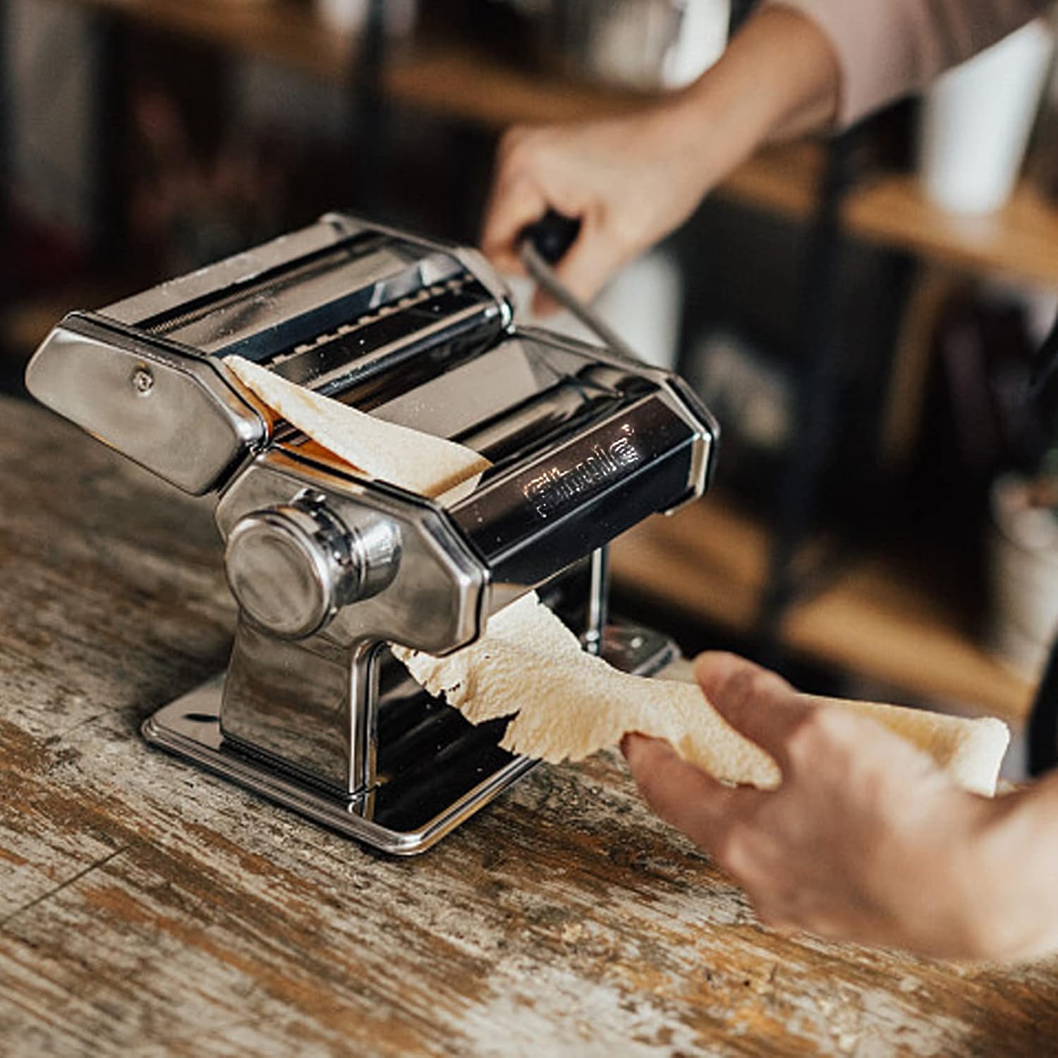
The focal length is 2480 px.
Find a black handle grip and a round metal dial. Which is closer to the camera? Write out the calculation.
Black handle grip: at (551, 235), depth: about 104.0 cm
Round metal dial: at (305, 565), depth: about 77.2 cm
Compare the depths: 77.2 < 104.0
Answer: round metal dial
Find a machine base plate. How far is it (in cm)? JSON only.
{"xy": [404, 789], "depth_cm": 85.0}
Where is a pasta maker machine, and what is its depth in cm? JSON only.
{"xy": [370, 530], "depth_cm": 77.6}
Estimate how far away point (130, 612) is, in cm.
95.4
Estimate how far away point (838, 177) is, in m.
1.462
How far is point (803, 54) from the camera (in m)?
1.086
